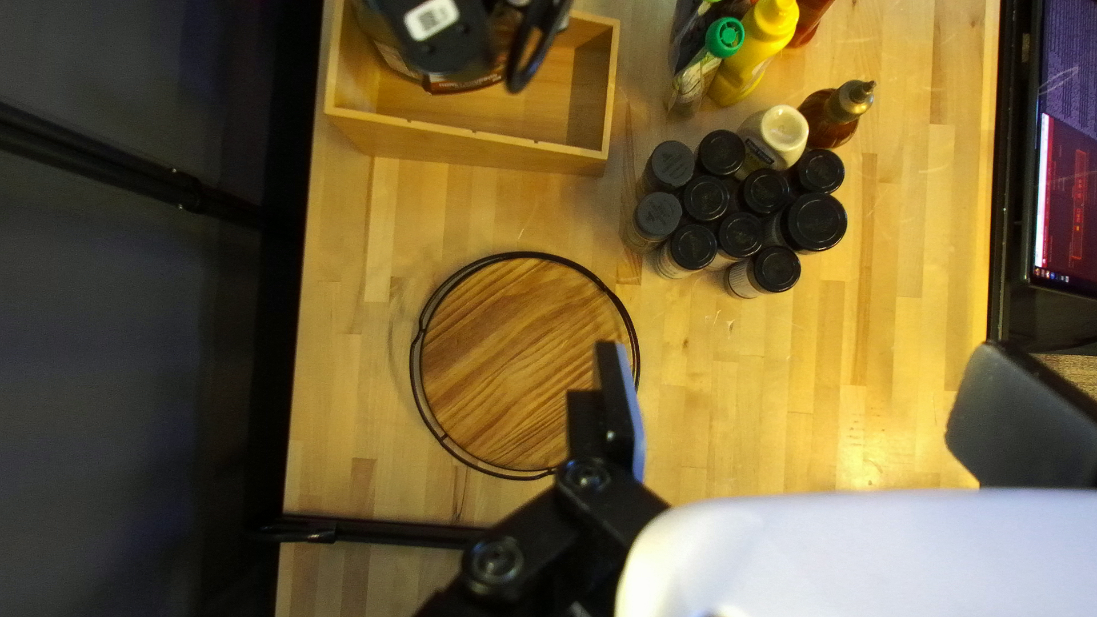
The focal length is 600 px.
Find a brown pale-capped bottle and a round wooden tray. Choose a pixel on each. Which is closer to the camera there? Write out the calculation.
Brown pale-capped bottle: at (832, 108), depth ≈ 53.6 cm
Round wooden tray: at (516, 317), depth ≈ 64.8 cm
Comparison: 53.6 < 64.8
Closer to the camera: brown pale-capped bottle
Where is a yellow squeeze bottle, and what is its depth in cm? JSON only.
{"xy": [752, 63], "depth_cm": 57.7}
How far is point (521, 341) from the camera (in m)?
0.65
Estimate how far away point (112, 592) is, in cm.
62.2
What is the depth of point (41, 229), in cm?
52.8
